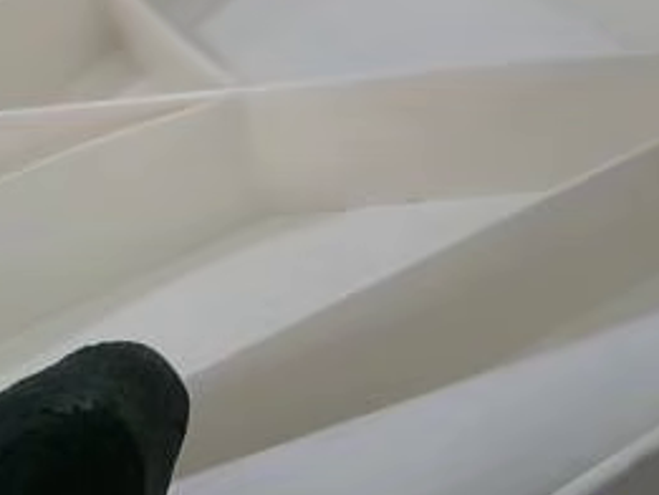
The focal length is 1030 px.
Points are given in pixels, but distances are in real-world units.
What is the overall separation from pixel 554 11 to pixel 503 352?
123 millimetres

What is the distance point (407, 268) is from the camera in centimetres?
15.6

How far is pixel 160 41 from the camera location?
258 millimetres

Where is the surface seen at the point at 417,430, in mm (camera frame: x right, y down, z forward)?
(13, 27, 152)

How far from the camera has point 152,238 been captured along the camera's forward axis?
0.206 meters

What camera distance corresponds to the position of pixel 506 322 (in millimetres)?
164

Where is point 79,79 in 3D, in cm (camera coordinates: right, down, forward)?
(-6.4, -4.3, 27.4)

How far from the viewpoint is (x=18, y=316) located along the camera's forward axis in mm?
200

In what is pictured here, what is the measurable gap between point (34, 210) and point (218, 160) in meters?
0.036

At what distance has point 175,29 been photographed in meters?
0.280

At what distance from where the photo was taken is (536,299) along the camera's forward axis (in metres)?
0.167

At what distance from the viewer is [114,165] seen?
0.201 metres

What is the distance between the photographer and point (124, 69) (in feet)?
0.892

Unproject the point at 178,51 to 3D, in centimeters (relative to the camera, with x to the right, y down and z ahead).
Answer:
(-3.5, -4.7, 25.0)
